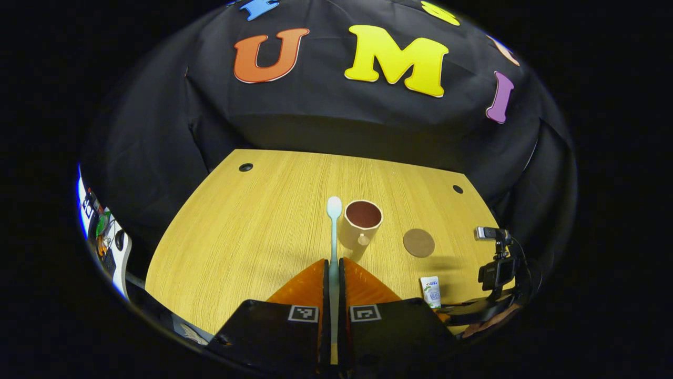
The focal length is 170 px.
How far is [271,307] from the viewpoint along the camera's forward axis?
63 millimetres

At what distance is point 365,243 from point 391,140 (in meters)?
0.455

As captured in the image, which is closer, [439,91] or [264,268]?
[264,268]

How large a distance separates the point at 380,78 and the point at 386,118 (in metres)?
0.165

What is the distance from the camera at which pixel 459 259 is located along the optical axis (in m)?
0.315

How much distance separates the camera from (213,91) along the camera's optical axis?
39.5 cm

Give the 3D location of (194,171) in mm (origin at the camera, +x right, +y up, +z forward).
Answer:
(-638, 116, 557)

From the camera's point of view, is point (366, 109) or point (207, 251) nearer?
point (207, 251)

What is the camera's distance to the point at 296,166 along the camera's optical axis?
557mm

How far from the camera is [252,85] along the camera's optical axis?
1.394ft

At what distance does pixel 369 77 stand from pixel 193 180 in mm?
855

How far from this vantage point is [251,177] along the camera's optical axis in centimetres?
49.0

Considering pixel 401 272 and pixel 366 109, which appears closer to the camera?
pixel 401 272

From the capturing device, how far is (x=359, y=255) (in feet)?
0.994

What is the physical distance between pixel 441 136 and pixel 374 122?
272 millimetres

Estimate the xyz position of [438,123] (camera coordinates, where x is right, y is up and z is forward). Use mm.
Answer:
(377, 290, 482)

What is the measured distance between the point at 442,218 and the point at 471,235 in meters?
0.124

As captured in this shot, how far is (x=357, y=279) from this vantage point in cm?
10.6

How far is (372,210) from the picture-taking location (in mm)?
331

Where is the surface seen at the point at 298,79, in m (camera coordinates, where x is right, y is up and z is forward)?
(-0.119, 0.425, 0.423)

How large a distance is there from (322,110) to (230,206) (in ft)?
1.433
